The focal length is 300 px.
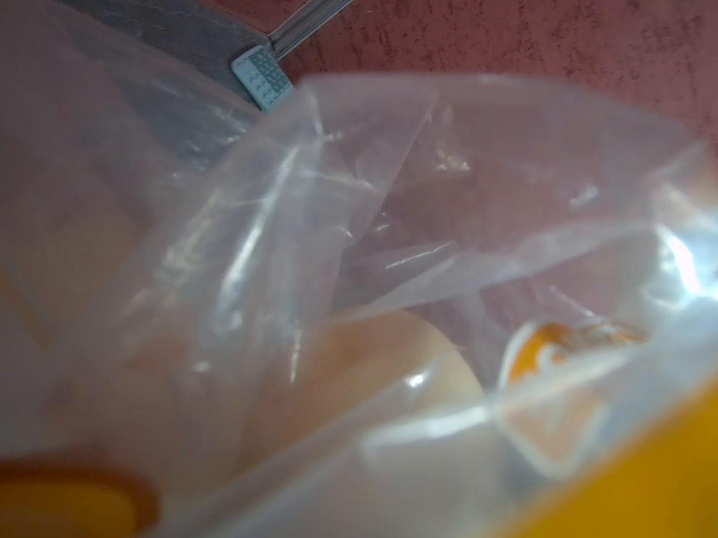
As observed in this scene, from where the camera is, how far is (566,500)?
0.205ft

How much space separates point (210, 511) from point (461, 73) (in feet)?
2.17

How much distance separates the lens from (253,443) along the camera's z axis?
0.483 ft

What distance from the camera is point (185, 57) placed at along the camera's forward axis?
0.45 metres

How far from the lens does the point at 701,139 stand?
0.44 m

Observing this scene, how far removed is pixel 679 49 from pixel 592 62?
0.359 ft

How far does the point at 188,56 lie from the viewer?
0.45 metres

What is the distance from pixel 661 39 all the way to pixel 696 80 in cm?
7.9

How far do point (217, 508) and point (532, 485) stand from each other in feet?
0.27

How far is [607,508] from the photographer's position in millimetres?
165

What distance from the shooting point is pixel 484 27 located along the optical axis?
1.719 feet

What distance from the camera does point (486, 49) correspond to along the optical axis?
53.1 cm

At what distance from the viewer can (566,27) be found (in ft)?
1.56

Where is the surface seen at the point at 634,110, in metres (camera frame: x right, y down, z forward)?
(0.444, -0.239, 0.463)

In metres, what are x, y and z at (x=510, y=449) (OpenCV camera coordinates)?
(0.044, 0.049, 0.086)

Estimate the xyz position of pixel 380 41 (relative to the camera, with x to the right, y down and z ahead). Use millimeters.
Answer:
(46, -428, 604)
